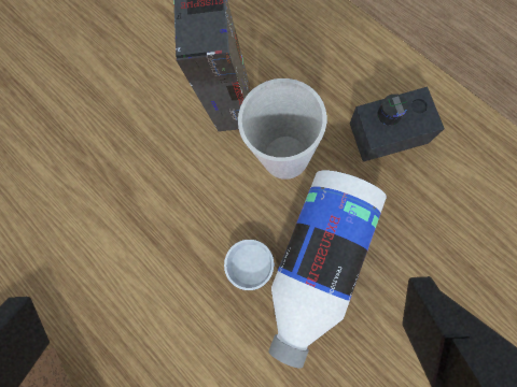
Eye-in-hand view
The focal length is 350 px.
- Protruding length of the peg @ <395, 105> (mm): 18 mm
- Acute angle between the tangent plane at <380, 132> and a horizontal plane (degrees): 0°
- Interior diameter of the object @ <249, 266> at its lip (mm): 41 mm
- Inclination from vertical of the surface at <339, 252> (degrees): 75°
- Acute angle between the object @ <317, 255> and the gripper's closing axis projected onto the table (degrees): 65°
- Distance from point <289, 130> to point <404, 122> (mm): 105 mm
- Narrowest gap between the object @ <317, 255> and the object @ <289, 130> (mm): 12 mm
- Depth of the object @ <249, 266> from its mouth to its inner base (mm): 14 mm
